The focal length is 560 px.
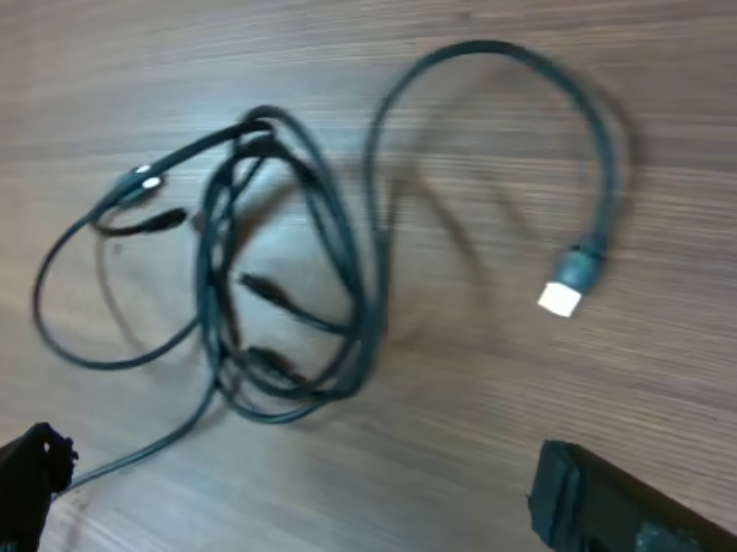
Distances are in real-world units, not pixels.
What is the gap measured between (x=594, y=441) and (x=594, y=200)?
0.112 meters

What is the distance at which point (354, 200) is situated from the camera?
1.065ft

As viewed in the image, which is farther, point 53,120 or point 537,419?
point 53,120

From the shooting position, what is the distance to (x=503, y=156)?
0.960 feet

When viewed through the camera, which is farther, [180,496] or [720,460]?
[180,496]

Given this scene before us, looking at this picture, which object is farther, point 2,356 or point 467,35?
point 2,356

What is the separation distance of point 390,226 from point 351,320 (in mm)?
58

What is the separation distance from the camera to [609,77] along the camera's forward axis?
0.902ft

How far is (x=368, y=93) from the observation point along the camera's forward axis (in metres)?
0.325

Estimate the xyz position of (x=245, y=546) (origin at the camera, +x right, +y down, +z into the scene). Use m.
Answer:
(-0.077, 0.169, 0.342)

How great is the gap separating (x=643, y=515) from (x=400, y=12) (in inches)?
12.04

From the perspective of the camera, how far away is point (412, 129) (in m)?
0.313

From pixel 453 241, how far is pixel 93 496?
0.329 meters

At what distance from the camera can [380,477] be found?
0.310m

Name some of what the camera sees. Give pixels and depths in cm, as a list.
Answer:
- knot [272,282]: 34.5 cm

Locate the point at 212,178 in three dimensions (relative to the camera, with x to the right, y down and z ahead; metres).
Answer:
(-0.106, -0.066, 0.365)

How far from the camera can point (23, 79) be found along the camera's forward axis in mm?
464

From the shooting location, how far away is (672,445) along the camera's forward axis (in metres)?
0.258
